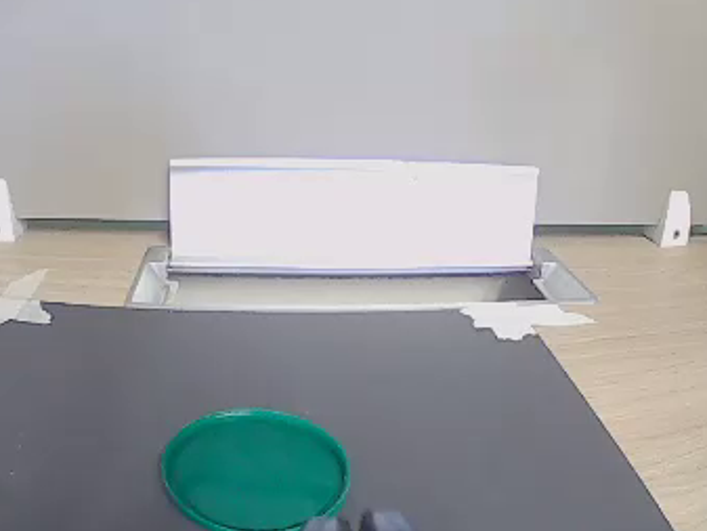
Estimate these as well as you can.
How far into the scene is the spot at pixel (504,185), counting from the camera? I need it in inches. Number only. 20.3
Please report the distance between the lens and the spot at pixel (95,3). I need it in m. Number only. 0.406
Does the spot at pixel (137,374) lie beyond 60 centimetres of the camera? nope
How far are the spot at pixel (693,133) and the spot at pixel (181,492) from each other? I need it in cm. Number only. 58.6
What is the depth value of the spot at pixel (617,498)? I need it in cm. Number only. 23.5
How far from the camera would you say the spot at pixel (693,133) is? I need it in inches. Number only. 20.8
